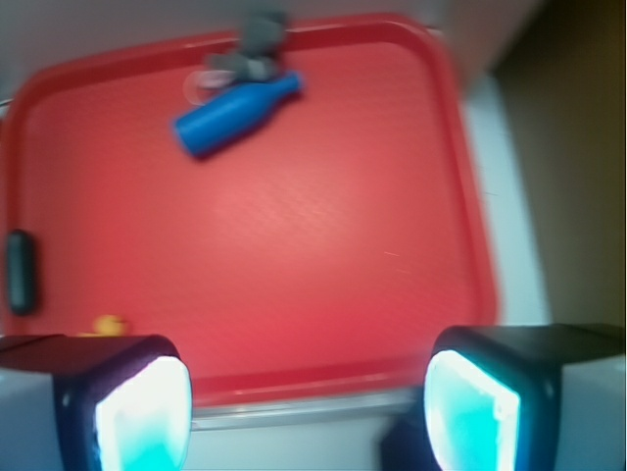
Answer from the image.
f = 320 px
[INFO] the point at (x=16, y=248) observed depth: 10.6 inches.
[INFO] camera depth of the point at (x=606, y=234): 8.2 inches.
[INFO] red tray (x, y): (x=459, y=196)
